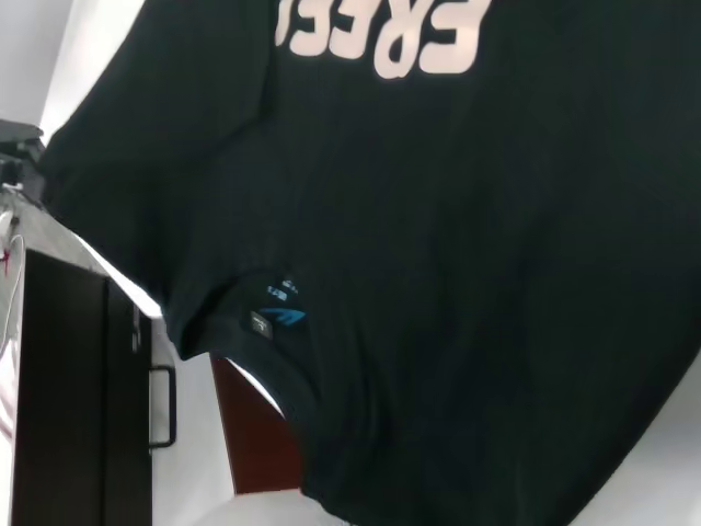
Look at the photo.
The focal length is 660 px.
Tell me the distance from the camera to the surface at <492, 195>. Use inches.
11.2
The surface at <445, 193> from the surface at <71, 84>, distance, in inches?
22.5
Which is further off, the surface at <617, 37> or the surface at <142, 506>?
surface at <142, 506>
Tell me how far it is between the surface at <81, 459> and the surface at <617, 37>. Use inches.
31.1
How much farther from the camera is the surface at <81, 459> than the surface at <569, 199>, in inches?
22.2
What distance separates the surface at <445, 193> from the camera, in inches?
11.6
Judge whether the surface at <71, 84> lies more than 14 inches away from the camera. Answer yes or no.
yes
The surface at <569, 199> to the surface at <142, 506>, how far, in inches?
32.2
